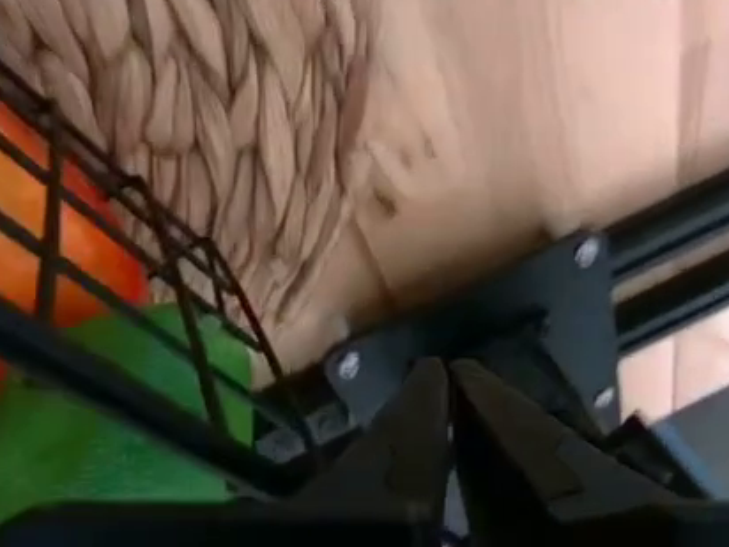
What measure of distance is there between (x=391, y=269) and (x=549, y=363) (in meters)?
0.075

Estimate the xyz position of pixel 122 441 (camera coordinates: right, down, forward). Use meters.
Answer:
(-0.043, 0.030, 0.104)

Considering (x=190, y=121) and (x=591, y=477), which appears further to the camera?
(x=190, y=121)

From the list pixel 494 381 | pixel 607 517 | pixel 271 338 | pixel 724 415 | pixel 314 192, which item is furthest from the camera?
pixel 724 415

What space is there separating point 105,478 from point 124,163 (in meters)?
0.103

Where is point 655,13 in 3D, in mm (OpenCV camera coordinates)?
(106, -94, 202)

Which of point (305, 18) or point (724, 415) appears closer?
point (305, 18)

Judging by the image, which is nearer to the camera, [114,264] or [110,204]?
[114,264]

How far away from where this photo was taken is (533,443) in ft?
0.228

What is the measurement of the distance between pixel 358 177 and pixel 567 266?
9.6cm

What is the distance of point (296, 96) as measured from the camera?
174 millimetres

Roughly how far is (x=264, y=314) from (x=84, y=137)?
0.285 feet

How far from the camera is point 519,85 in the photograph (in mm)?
206

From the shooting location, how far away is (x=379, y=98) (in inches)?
7.40

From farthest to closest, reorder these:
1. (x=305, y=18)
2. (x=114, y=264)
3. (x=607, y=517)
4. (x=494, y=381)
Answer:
(x=305, y=18), (x=114, y=264), (x=494, y=381), (x=607, y=517)

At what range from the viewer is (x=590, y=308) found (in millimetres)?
247

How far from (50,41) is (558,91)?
0.537 feet

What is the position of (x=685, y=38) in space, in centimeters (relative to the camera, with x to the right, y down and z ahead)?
(12.2, -8.9, 21.1)

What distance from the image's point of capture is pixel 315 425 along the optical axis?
9.84 inches

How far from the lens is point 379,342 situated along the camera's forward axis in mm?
229

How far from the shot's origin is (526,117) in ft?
0.704

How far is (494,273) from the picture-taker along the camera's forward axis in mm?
228

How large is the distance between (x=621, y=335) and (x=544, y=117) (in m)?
0.126
